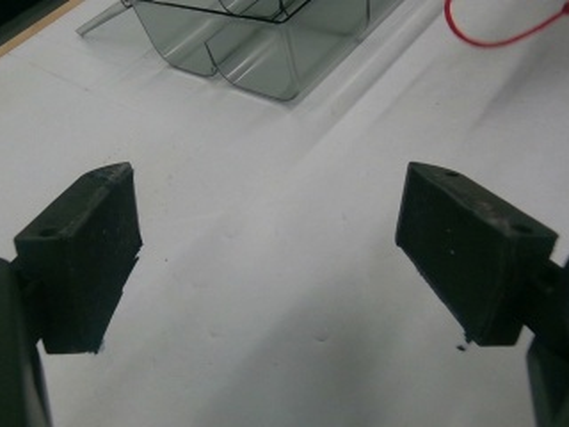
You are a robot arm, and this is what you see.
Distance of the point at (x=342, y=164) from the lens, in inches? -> 6.5
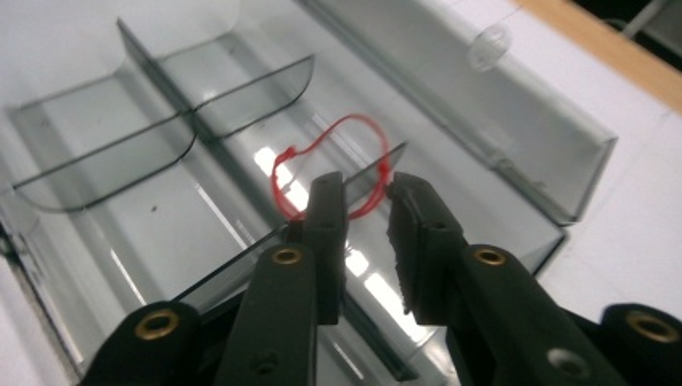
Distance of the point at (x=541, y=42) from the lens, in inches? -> 9.4
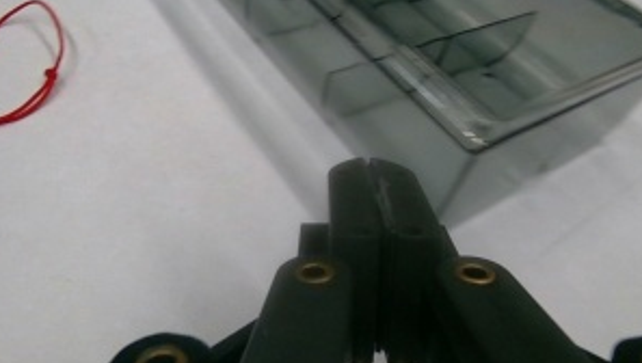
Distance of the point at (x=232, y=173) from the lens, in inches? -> 6.4
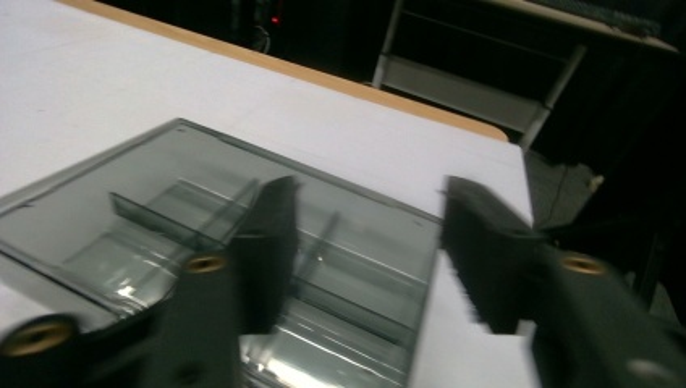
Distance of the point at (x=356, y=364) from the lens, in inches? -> 6.9
